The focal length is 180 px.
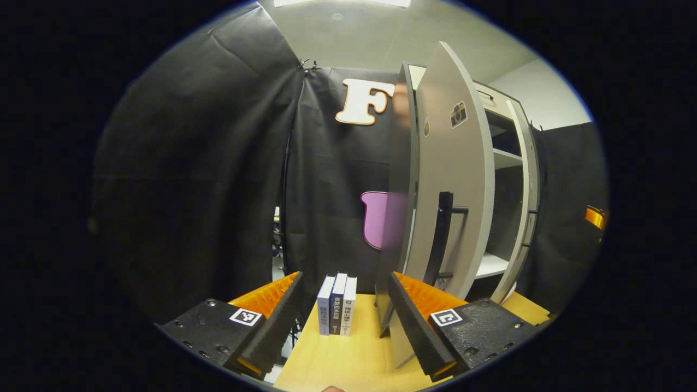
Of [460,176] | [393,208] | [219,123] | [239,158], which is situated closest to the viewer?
[460,176]

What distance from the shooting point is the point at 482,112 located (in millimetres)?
136

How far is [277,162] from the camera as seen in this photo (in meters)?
0.63

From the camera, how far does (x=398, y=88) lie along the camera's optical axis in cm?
49.7

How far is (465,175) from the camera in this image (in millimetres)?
181

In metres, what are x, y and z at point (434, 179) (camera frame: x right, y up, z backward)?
(0.156, 0.035, -0.290)

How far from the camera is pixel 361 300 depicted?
2.360ft

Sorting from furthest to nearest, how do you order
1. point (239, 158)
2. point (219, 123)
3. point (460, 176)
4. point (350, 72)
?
point (350, 72), point (239, 158), point (219, 123), point (460, 176)

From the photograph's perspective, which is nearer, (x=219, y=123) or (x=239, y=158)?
(x=219, y=123)

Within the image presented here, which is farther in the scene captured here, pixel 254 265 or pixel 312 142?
pixel 312 142

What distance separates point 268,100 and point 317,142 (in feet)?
1.01

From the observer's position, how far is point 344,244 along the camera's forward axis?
2.494ft

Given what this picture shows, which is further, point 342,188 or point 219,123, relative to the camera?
point 342,188

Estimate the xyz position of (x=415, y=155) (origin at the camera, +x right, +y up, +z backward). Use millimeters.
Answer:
(157, 107, -376)

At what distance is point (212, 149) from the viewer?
33.4 centimetres

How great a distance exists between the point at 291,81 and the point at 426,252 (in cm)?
85.6

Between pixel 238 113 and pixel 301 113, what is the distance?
357mm

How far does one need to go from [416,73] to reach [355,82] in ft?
1.35

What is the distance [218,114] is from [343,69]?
0.72 meters

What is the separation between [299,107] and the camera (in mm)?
681

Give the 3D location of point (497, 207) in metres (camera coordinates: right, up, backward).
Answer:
(0.657, -0.052, -0.561)

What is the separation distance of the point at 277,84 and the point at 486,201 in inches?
29.01

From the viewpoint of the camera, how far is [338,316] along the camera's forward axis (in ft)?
1.42
